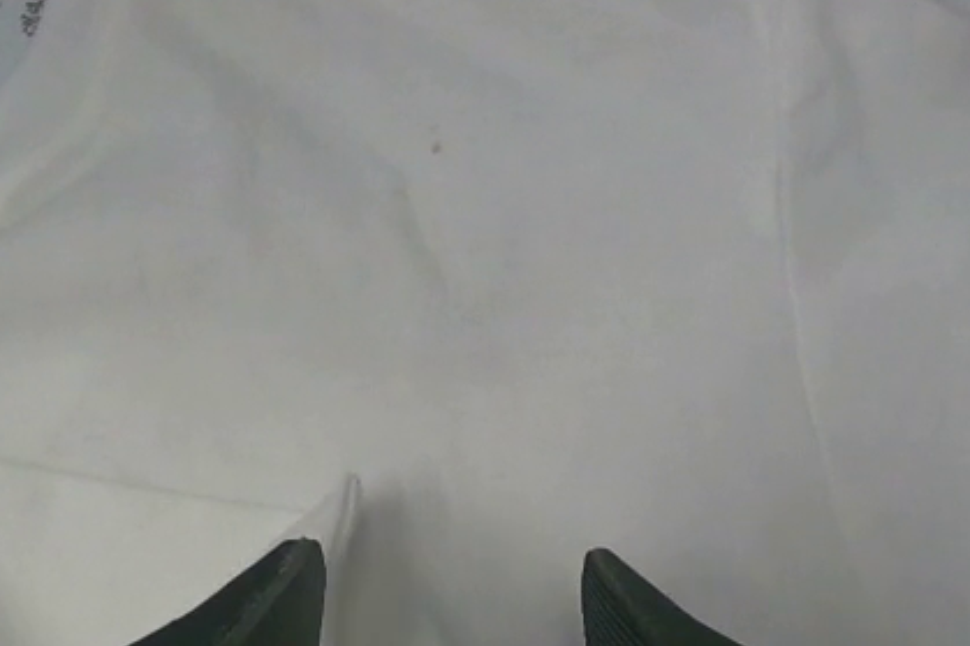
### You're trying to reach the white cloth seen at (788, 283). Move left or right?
I'd say right.

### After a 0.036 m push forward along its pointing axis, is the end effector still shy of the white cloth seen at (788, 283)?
Yes

